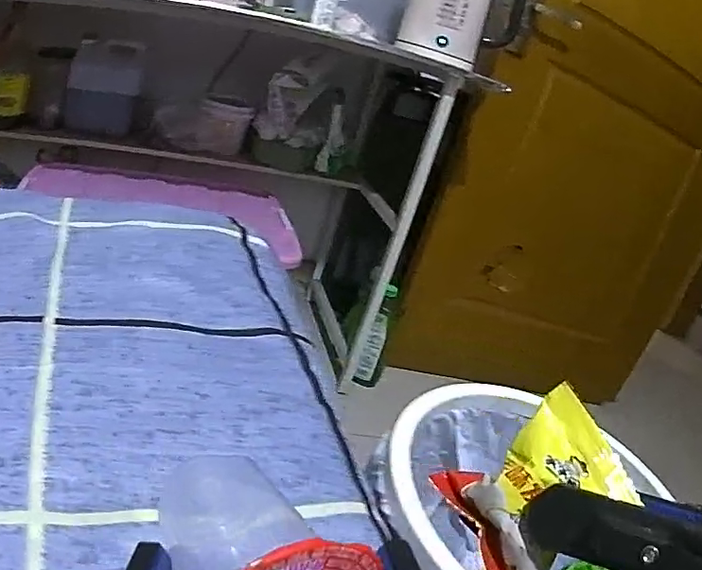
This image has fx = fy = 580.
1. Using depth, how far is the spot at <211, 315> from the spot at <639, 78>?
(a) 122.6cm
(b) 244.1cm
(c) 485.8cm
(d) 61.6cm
(a) 122.6cm
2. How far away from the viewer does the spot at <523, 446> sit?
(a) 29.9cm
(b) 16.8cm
(b) 16.8cm
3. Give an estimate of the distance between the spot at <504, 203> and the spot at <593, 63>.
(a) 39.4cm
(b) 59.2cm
(a) 39.4cm
